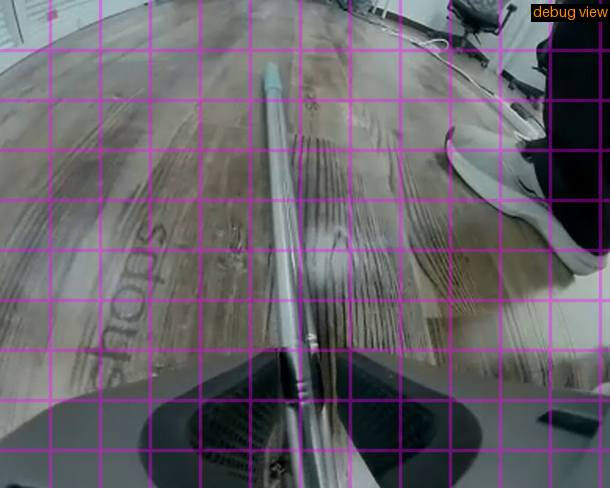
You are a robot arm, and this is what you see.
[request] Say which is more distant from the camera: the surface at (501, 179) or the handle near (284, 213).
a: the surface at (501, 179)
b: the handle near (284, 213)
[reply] a: the surface at (501, 179)
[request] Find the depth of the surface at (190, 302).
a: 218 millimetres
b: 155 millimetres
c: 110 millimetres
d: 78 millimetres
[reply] c: 110 millimetres
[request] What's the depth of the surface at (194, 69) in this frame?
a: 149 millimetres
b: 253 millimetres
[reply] b: 253 millimetres
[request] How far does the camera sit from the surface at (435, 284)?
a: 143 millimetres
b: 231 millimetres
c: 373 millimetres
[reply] a: 143 millimetres
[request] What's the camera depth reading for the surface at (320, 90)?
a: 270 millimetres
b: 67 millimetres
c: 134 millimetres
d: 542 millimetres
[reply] a: 270 millimetres
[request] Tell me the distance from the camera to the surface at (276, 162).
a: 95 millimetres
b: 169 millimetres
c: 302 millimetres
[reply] b: 169 millimetres
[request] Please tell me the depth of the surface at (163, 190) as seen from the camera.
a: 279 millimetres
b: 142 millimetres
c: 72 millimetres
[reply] b: 142 millimetres
